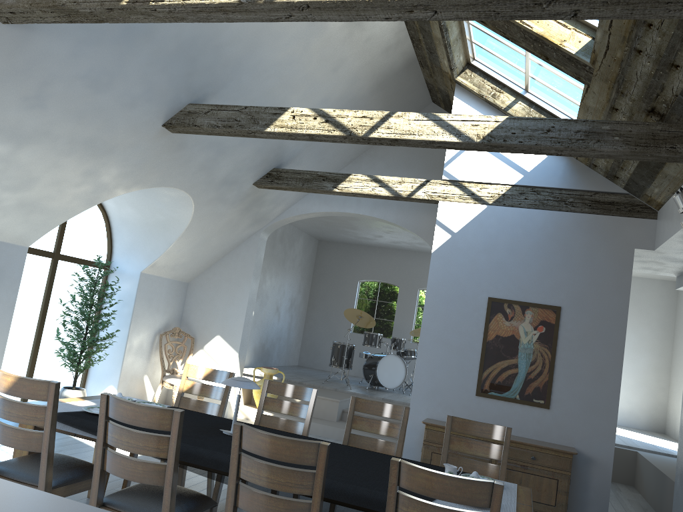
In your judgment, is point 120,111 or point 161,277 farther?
point 161,277

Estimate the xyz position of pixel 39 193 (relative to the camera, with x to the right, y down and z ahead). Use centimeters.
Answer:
(-276, -57, 540)

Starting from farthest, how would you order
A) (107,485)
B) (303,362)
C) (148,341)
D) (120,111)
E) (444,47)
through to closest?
(303,362) > (148,341) > (444,47) > (120,111) > (107,485)

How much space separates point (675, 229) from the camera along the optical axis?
16.8 feet

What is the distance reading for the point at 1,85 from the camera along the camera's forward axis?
4.22 metres

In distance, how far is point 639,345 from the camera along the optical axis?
457 inches

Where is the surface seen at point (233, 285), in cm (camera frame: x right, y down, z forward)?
(-158, 42, 864)

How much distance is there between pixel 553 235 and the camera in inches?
246

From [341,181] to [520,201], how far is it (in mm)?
2072

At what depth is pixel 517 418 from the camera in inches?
238

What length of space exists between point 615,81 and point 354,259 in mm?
9510

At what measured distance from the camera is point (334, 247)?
13.8 metres

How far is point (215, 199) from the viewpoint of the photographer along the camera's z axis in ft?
23.7

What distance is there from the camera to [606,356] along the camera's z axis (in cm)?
590

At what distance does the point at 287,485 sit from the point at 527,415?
4.07m

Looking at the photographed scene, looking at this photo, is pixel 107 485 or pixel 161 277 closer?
pixel 107 485

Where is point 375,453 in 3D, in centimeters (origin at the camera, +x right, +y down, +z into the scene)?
(22, 129, 387)

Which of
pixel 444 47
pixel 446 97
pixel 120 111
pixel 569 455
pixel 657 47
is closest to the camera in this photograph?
pixel 657 47

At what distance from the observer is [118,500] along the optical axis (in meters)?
2.98

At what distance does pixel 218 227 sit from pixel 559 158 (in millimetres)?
4313

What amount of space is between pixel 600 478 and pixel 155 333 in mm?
5770

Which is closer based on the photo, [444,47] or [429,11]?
[429,11]

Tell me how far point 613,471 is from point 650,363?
13.2 feet
